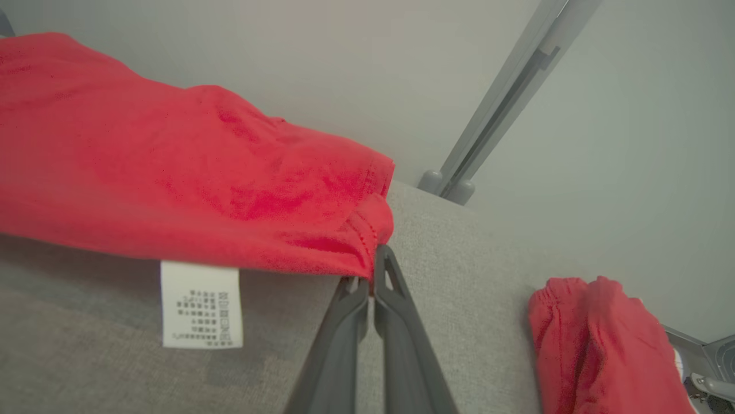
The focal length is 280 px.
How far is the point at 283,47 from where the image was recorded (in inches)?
17.24

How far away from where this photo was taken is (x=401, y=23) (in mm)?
418

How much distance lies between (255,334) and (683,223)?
2.485 ft

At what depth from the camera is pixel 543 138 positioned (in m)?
0.48

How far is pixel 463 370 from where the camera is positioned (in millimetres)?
168

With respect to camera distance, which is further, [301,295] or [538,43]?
[538,43]

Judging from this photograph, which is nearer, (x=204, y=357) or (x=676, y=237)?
(x=204, y=357)

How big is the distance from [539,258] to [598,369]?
13.2 centimetres

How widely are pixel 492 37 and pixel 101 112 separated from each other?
0.47 metres

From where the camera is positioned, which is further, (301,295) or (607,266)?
(607,266)

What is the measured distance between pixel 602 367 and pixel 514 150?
45.0 centimetres

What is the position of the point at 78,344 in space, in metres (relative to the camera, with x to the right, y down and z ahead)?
(-0.129, 0.051, 0.122)

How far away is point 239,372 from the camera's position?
13.4 centimetres

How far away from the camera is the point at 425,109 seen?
1.633ft

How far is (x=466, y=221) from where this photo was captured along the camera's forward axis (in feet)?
0.89

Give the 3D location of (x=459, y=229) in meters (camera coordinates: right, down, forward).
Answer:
(0.085, -0.001, 0.259)

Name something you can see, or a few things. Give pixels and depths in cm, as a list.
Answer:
- crumpled red cloth (598, 345): 15.3 cm
- slanted grey pole (505, 98): 45.3 cm

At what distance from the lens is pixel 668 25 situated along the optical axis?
0.34m
